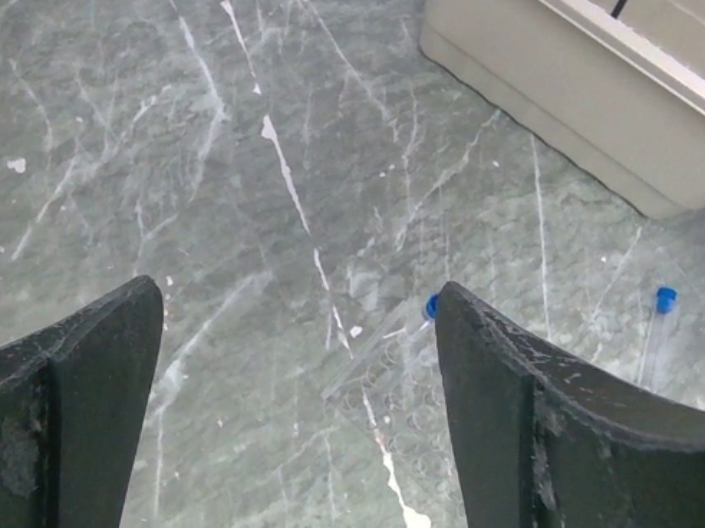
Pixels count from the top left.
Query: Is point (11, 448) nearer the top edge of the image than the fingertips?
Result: No.
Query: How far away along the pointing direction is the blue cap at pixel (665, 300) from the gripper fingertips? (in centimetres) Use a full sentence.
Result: Projected onto the approach axis, the distance from the fingertips to the blue cap at pixel (665, 300) comes to 16.0 centimetres.
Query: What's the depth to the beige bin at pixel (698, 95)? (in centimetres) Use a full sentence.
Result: Seen from the camera, the beige bin lies at a depth of 35.4 centimetres.
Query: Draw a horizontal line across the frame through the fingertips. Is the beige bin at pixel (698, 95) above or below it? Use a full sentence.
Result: In the frame, the beige bin at pixel (698, 95) is above the fingertips.
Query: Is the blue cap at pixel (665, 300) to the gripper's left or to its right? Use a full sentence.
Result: To grasp the blue cap at pixel (665, 300), the jaws have to slide right.
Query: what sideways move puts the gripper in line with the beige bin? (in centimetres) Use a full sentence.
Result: The TCP must translate sideways to align with the beige bin, by 22.0 centimetres right.
